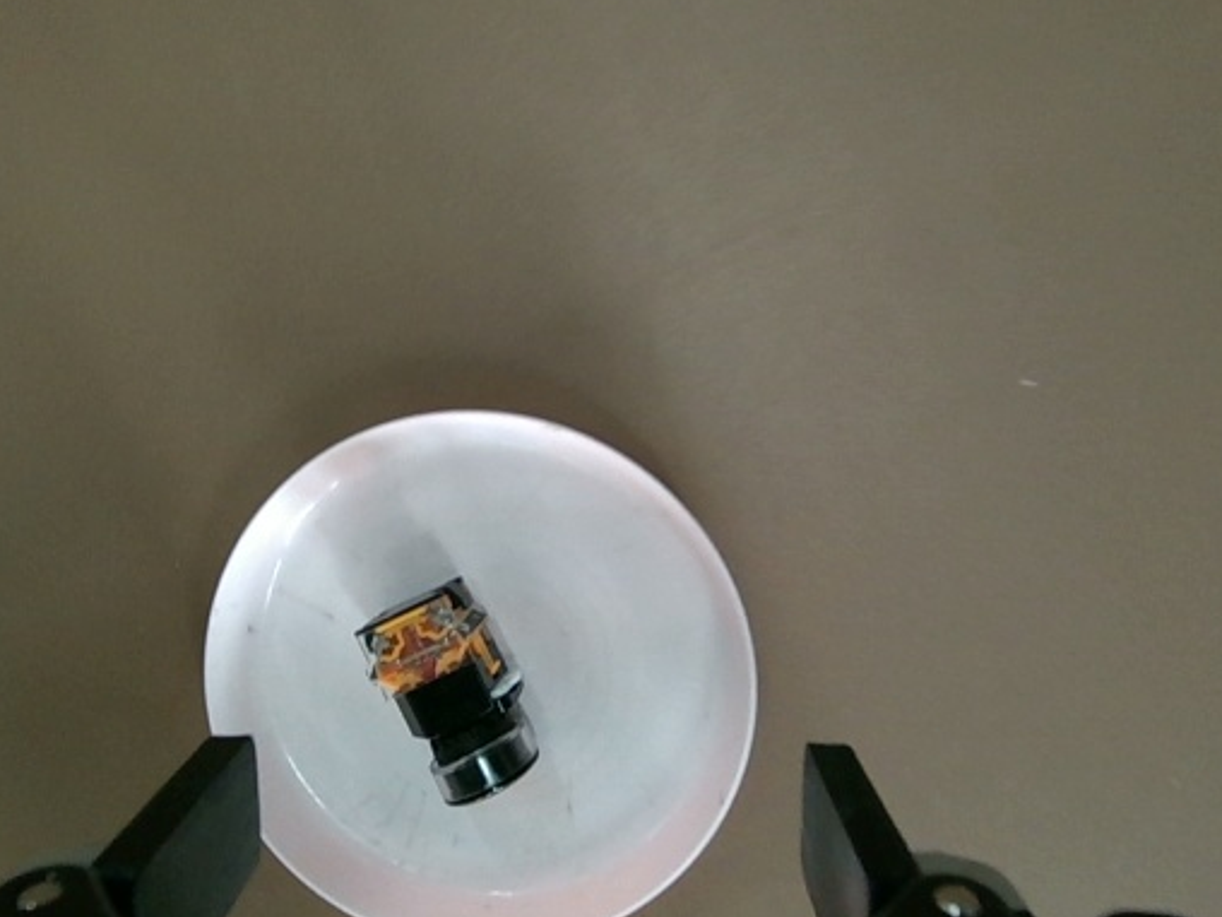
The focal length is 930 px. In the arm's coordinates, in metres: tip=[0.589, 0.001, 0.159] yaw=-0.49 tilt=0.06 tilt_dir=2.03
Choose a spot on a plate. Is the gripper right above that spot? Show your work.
Plate: pixel (602, 581)
Going straight down, the gripper lands at: (587, 570)
Gap right in the picture ≈ 0.005 m
Gap up in the picture ≈ -0.004 m
Picture right, in the arm's axes = (cos(yaw), sin(yaw)) = (cos(-0.49), sin(-0.49)) = (0.882, -0.471)
Picture up, in the arm's axes = (-sin(yaw), cos(yaw)) = (0.471, 0.882)
Move = gap right * picture right + gap up * picture up = 0.005 * (0.882, -0.471) + (-0.004) * (0.471, 0.882) = (0.003, -0.006) m
Goal = tip + move = (0.589, 0.001) + (0.003, -0.006) = (0.592, -0.005) m
Length of the move = sqrt(0.003^2 + (-0.006)^2) = 0.007 m
Lined up (within 0.02 m)? 0.007 < 0.02, so yes
